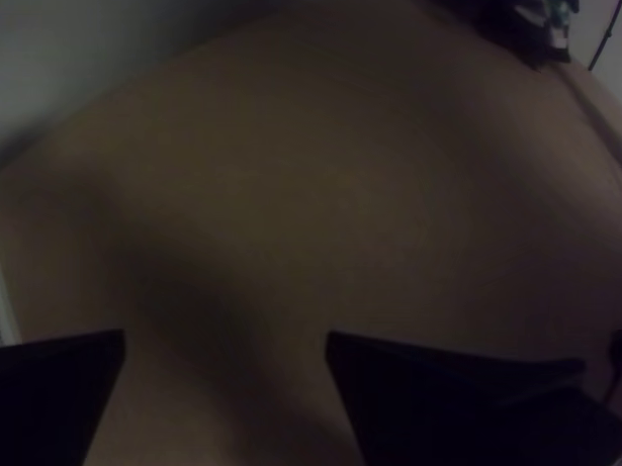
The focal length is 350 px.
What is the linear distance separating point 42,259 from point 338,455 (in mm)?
380

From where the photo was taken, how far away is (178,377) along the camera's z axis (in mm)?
277

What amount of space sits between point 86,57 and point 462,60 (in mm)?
653

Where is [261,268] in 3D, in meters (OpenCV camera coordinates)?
(-0.047, 0.034, 0.329)

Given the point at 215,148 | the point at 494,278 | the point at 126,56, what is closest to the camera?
the point at 494,278

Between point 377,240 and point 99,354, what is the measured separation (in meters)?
0.302

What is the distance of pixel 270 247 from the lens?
13.37 inches

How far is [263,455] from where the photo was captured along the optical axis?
253 mm

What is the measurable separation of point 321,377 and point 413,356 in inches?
9.37

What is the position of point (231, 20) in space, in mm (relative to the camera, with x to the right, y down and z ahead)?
(-139, -448, 621)

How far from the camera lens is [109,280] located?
312 mm

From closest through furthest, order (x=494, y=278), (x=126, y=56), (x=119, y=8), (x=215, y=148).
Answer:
(x=494, y=278)
(x=215, y=148)
(x=119, y=8)
(x=126, y=56)

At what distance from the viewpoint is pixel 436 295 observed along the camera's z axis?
328 millimetres

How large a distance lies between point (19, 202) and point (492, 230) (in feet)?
1.964

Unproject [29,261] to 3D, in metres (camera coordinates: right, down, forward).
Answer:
(-0.328, 0.031, 0.313)

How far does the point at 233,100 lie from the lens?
430 millimetres

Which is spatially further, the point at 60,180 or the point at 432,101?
the point at 432,101

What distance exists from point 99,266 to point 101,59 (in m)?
0.426

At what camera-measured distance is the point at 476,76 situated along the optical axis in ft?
1.608

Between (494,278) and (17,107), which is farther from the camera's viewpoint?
(17,107)

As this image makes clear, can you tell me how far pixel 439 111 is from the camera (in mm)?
440

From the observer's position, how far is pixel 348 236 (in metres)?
0.350

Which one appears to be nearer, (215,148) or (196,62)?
(215,148)
